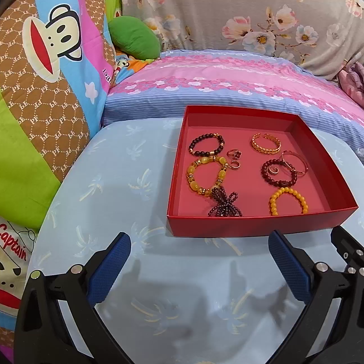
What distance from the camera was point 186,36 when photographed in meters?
0.804

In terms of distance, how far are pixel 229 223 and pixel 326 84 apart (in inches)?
45.97

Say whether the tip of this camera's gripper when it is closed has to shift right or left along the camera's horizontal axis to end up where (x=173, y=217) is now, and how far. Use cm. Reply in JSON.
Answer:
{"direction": "left", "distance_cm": 2.0}

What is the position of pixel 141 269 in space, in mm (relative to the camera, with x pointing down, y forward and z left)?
(96, 170, 46)

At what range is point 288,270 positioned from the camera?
0.222ft

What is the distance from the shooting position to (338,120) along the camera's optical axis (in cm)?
32.9

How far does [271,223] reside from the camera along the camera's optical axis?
15.4cm

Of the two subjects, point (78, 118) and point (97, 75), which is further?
point (97, 75)

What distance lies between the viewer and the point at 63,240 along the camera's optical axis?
0.633ft

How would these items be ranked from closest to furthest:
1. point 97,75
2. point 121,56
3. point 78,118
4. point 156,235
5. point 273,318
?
point 273,318, point 156,235, point 78,118, point 97,75, point 121,56

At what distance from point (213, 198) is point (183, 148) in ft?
0.320

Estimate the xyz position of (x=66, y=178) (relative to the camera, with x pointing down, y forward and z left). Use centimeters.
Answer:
(-0.7, 27.4, 21.9)

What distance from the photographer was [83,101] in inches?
12.18

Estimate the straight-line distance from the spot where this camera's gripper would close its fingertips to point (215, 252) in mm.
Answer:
68

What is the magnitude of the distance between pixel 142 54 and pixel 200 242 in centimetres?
85.8

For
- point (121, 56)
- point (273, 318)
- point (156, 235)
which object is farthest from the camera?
point (121, 56)

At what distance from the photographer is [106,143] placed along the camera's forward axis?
1.089ft

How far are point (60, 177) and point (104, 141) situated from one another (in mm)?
121

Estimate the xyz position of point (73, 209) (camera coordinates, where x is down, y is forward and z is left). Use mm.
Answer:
(42, 226, 169)

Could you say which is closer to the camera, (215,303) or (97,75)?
(215,303)

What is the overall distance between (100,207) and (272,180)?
25.3 centimetres

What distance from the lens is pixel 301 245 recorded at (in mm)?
165

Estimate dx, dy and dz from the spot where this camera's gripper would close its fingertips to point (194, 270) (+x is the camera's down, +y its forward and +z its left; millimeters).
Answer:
(59, 36, 0)

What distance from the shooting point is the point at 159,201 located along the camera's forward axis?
0.229m

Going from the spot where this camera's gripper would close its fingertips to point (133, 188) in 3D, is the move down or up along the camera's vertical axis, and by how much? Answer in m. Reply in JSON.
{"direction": "up", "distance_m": 0.025}

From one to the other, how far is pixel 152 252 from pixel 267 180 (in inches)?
7.43

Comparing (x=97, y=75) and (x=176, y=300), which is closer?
(x=176, y=300)
